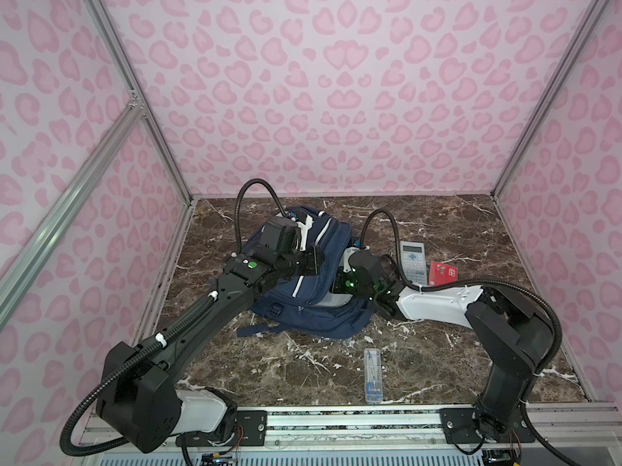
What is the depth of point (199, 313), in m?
0.47
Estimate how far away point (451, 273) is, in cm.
100.6
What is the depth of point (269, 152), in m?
1.12
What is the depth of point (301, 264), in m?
0.70
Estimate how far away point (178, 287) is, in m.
0.99
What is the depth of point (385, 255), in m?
1.06
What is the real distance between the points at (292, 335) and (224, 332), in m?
0.19
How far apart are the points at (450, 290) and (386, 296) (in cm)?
15.5
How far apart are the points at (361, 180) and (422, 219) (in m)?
0.27
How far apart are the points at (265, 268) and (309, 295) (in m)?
0.24
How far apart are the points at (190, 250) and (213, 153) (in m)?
0.34
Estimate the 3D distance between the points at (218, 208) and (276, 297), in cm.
49.7
